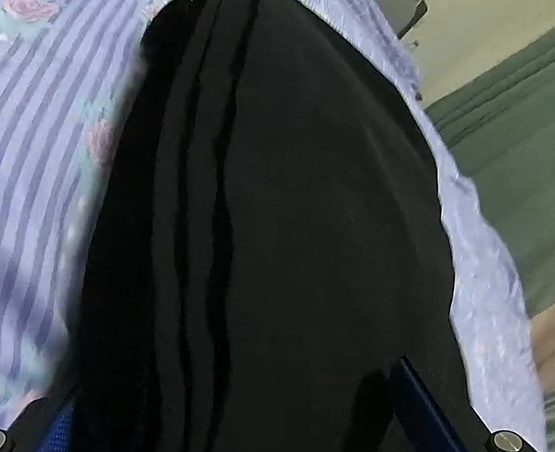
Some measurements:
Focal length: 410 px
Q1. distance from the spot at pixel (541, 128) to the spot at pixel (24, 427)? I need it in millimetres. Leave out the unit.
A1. 2086

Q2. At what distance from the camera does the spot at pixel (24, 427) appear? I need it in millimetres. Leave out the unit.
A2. 61

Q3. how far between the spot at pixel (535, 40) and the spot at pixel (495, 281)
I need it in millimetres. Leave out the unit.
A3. 2110

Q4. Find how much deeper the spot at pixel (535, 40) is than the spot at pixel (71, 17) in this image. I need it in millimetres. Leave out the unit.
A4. 1788

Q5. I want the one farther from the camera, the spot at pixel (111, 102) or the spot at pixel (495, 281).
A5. spot at pixel (495, 281)

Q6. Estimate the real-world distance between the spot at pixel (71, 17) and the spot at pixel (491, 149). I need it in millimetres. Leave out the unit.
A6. 2009

